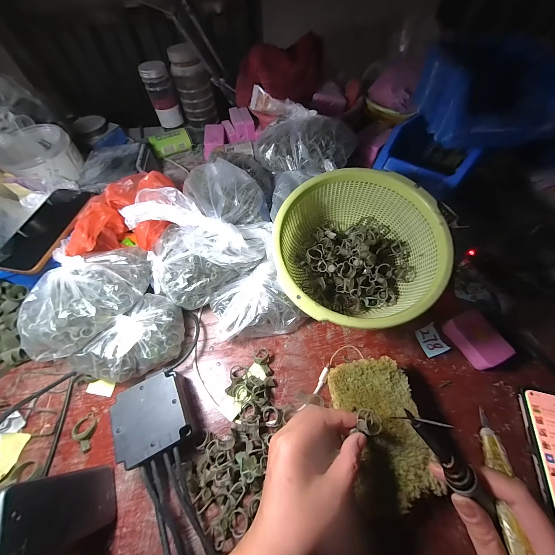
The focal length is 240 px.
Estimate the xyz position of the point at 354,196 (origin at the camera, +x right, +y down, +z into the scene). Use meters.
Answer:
(0.107, -0.112, 0.334)

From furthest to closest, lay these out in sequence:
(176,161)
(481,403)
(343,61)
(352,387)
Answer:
(343,61)
(176,161)
(481,403)
(352,387)

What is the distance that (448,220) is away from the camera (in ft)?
1.209

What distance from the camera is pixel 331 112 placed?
50.1cm

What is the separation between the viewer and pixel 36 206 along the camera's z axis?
1.327ft

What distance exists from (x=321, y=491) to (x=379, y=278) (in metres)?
0.228

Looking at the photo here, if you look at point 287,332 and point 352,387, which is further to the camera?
point 287,332

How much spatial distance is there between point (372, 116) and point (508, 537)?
2.140ft

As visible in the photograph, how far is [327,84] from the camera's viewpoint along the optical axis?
1.623 feet

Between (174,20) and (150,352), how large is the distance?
1.513 feet

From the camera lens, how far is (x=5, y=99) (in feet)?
1.606

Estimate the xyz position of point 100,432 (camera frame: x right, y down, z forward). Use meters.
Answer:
(-0.223, 0.196, 0.302)

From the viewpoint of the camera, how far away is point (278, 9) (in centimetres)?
83.1

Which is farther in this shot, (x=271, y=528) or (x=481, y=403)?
(x=481, y=403)

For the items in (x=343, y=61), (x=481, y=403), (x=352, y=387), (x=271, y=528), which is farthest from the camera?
(x=343, y=61)

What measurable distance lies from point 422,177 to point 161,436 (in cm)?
47.6

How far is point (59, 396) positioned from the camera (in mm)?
325

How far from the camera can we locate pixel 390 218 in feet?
1.094

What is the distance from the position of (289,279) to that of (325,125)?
25.6 centimetres

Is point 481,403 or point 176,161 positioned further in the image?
point 176,161

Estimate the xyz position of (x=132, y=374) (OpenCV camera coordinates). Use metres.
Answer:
(-0.187, 0.125, 0.311)

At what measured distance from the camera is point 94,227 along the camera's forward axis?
343mm

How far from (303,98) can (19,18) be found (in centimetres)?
113.1
